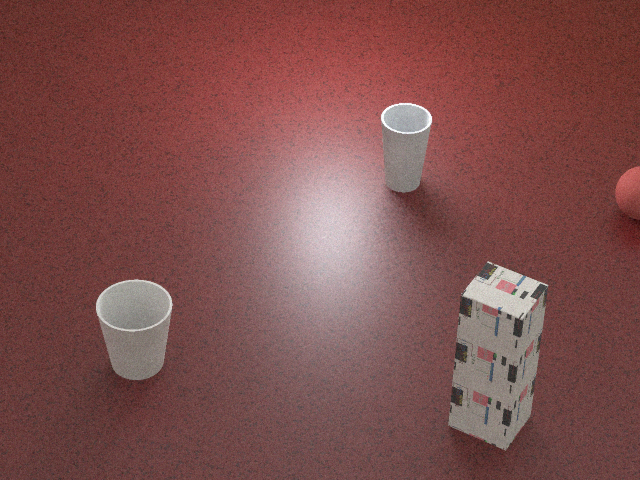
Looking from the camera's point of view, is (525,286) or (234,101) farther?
(234,101)

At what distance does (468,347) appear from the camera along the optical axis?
2077 mm

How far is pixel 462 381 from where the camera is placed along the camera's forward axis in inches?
83.25

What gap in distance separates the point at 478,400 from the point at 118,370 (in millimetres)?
442

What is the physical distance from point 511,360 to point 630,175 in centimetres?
49.3

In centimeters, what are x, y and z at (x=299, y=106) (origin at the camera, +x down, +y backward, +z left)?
(-19.4, -265.2, 3.0)

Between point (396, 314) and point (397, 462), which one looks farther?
point (396, 314)

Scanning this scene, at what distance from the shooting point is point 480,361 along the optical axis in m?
2.08

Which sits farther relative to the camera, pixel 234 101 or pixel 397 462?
pixel 234 101

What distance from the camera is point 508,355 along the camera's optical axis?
2.05 m

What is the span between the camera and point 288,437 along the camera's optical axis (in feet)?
7.07

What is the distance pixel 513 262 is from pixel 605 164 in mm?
258

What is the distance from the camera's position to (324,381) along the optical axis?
222.5 centimetres

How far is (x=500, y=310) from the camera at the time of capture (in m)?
2.02

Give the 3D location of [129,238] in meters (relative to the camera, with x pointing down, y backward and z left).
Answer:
(-0.002, -2.421, 0.253)

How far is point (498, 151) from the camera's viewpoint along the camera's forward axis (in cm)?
258.0

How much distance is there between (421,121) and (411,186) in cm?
9.1
